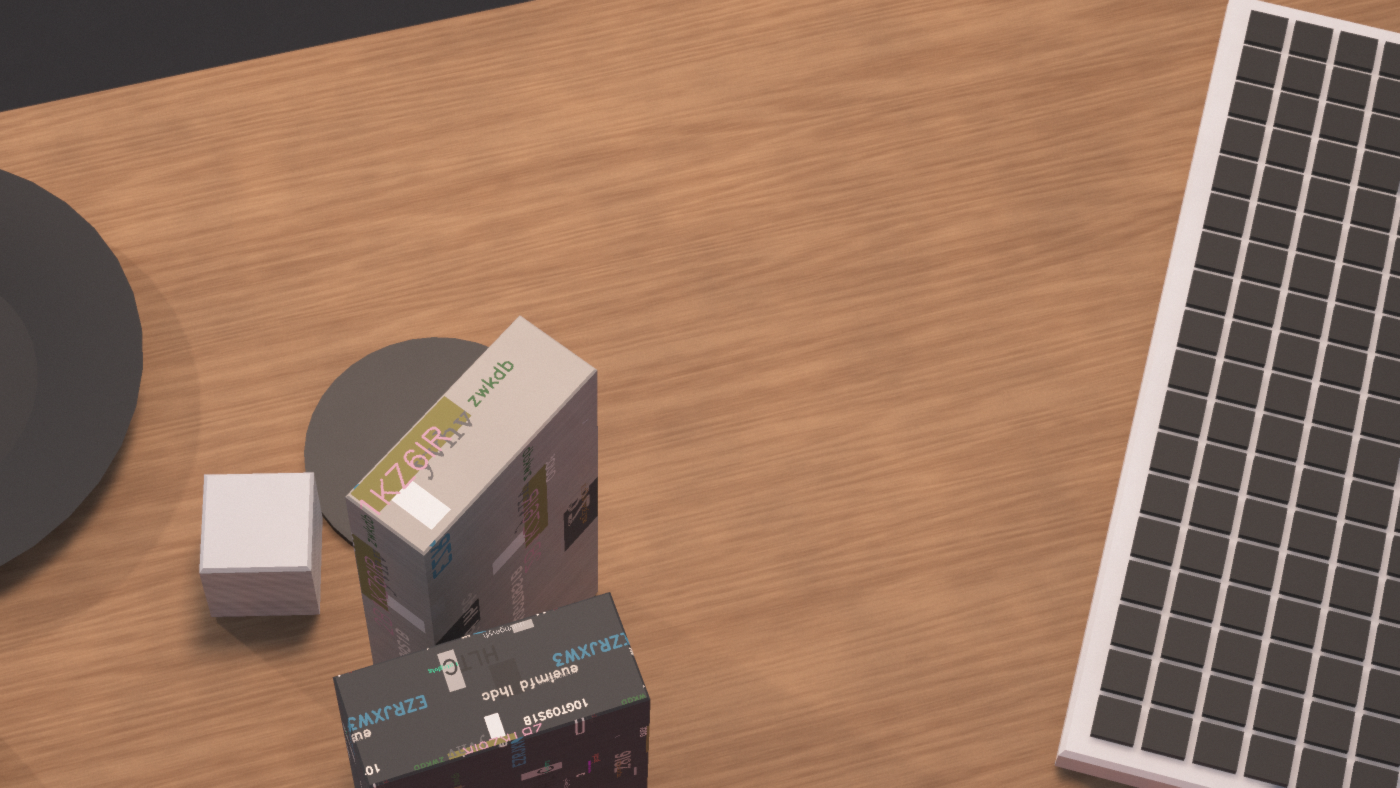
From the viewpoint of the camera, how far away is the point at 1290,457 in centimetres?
112.3

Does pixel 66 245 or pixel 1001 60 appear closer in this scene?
pixel 66 245

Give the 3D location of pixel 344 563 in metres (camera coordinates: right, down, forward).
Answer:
(-0.135, 0.064, 1.108)

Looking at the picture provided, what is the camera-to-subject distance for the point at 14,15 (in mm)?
2339

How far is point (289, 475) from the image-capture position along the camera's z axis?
1080 mm

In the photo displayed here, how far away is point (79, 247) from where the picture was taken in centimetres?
115.4

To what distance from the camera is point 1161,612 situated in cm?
109.2

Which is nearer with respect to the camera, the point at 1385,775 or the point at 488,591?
the point at 488,591

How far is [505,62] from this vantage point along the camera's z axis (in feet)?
4.01

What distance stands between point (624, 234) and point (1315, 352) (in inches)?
10.96

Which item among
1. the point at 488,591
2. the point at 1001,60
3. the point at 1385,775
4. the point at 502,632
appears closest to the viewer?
the point at 502,632

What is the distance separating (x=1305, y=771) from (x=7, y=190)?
0.55m

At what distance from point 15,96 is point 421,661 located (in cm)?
150.5

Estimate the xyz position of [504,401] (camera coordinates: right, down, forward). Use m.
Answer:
(-0.063, 0.002, 0.949)

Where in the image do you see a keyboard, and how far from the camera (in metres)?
(1264, 442), 1.125 metres

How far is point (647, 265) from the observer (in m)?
1.18

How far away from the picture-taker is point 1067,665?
1096 millimetres

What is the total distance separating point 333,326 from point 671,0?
0.21 meters
